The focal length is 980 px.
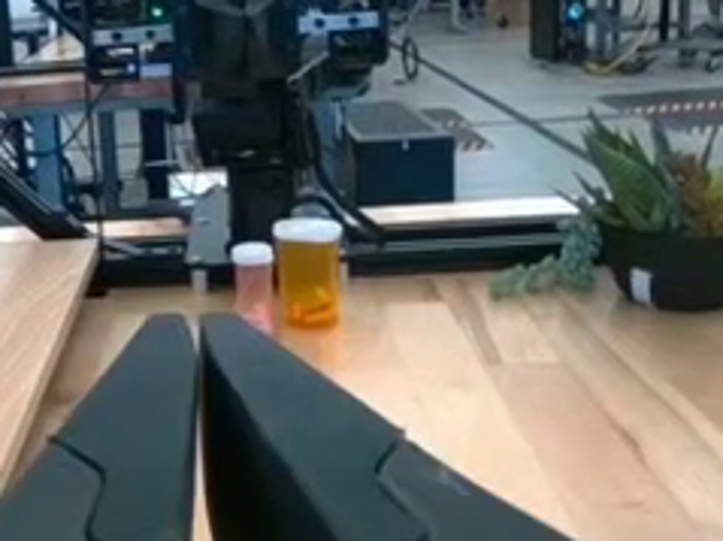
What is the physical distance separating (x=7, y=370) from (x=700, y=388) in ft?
1.255

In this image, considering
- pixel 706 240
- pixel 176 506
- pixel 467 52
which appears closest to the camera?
pixel 176 506

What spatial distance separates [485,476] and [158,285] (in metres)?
0.344

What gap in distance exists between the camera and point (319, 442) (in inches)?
3.01

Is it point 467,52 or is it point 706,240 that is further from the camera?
point 467,52

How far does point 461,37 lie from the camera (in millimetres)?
5696

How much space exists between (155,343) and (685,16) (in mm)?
6017

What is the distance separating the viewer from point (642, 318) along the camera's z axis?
2.298 ft

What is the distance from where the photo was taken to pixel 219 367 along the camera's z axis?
92 millimetres

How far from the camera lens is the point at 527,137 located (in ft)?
14.544

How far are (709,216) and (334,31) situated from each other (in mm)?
262

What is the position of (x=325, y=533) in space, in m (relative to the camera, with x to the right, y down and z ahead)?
(-0.003, 0.018, 0.072)

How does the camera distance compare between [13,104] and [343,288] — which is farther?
[13,104]

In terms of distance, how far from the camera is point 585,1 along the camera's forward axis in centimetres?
550.2

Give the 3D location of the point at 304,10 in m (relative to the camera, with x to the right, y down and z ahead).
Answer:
(-0.035, -0.161, 0.605)

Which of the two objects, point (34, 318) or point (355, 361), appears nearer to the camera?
point (34, 318)

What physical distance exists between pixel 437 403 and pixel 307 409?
0.509m

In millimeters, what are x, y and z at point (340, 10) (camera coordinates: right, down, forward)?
(-14, -165, 623)

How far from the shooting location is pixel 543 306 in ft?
2.374

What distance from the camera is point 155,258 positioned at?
761 millimetres

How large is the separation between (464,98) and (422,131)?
224.9cm

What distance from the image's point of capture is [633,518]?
1.578 feet

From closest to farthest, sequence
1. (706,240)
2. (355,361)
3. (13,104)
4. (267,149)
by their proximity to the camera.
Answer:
(355,361), (706,240), (267,149), (13,104)
